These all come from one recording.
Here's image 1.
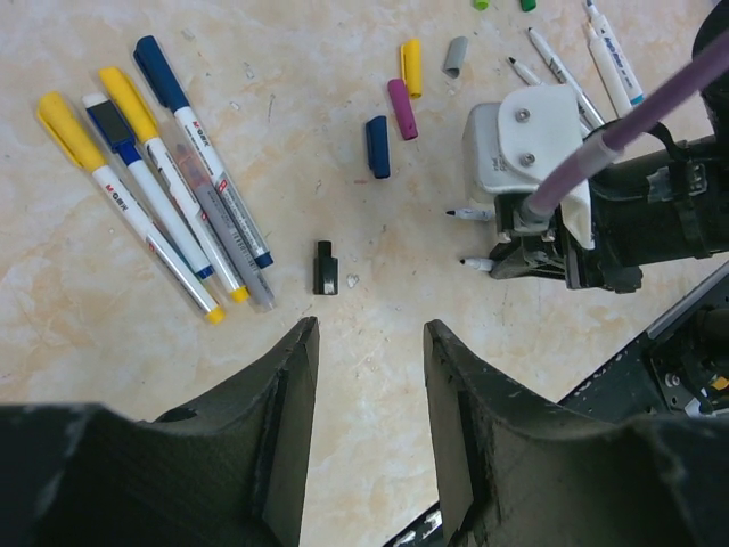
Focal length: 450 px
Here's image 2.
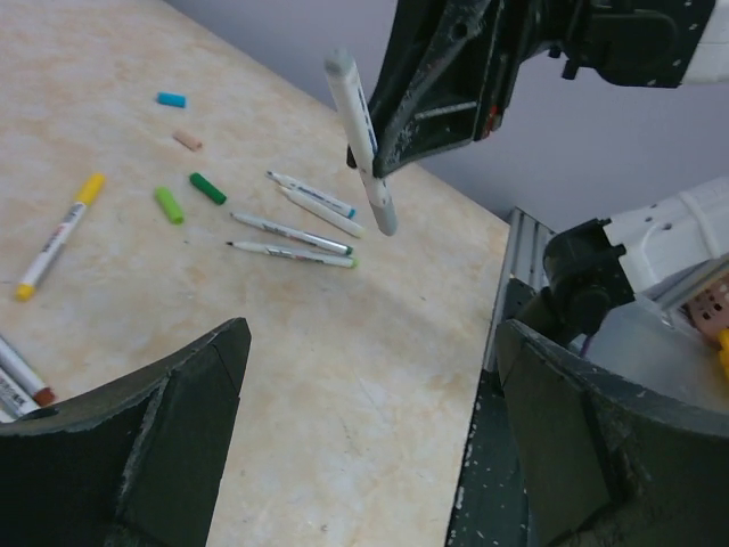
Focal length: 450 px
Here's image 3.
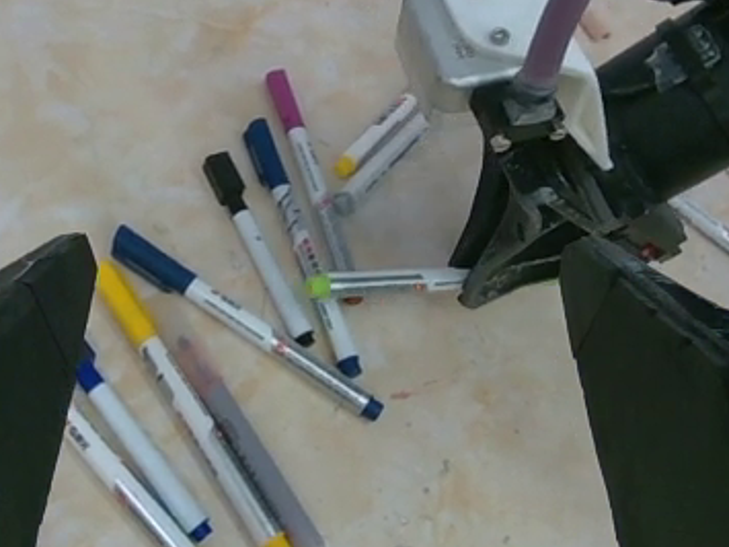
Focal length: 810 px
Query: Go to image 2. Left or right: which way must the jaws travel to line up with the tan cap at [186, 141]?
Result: Left, I think.
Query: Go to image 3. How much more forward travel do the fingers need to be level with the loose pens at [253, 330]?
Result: Estimated 86 millimetres.
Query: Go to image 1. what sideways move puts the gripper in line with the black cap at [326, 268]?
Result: Close to 29 millimetres to the left.
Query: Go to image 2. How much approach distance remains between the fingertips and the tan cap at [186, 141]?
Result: 341 millimetres from the fingertips.
